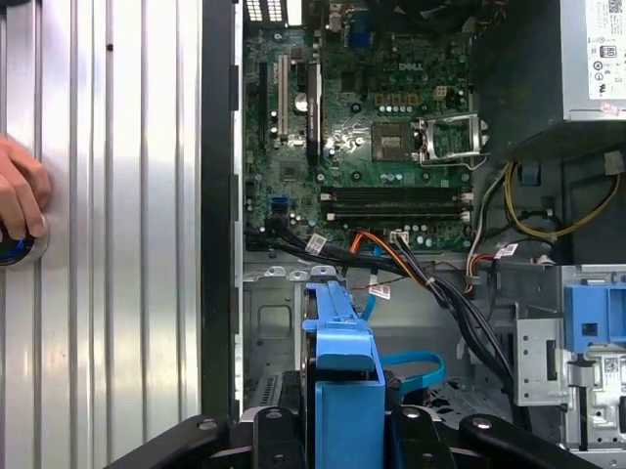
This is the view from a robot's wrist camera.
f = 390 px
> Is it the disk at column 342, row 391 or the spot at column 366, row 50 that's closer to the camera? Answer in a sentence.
Between the spot at column 366, row 50 and the disk at column 342, row 391, the nearer to the camera turns out to be the disk at column 342, row 391.
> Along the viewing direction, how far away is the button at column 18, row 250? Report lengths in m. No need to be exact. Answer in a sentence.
The distance between the camera and the button at column 18, row 250 comes out to 0.40 m.
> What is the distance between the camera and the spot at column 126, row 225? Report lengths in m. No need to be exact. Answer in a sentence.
The scene depth at the spot at column 126, row 225 is 0.43 m.
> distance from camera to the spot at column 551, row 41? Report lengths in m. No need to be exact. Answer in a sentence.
Relative to the camera, the spot at column 551, row 41 sits at a depth of 0.29 m.
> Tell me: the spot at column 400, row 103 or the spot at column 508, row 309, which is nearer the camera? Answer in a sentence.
Between the spot at column 400, row 103 and the spot at column 508, row 309, the one closer to the camera is the spot at column 508, row 309.
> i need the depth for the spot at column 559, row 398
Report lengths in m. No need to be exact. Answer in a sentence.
Measured from the camera, the spot at column 559, row 398 is 0.27 m away.
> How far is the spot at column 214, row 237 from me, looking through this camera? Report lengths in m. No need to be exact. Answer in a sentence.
By my estimate, the spot at column 214, row 237 is 0.26 m from the camera.
